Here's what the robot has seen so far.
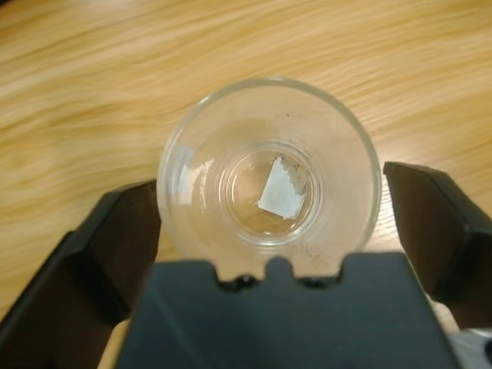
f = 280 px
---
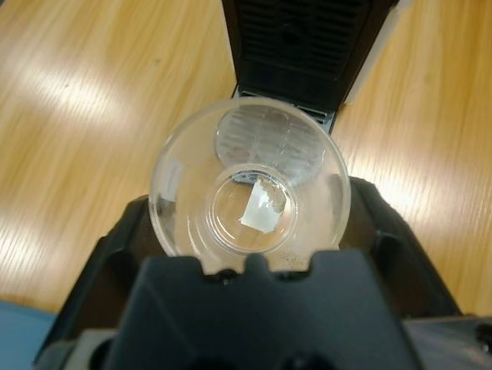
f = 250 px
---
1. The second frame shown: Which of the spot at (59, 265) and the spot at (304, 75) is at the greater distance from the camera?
spot at (59, 265)
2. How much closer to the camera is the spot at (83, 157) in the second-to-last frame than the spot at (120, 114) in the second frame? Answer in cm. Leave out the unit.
5.9
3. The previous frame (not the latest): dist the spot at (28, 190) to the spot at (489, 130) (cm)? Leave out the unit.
29.1
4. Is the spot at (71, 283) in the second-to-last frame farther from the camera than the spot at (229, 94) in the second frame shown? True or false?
false
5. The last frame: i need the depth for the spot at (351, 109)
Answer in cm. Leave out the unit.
22.4
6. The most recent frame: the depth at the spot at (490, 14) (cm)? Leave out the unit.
23.7
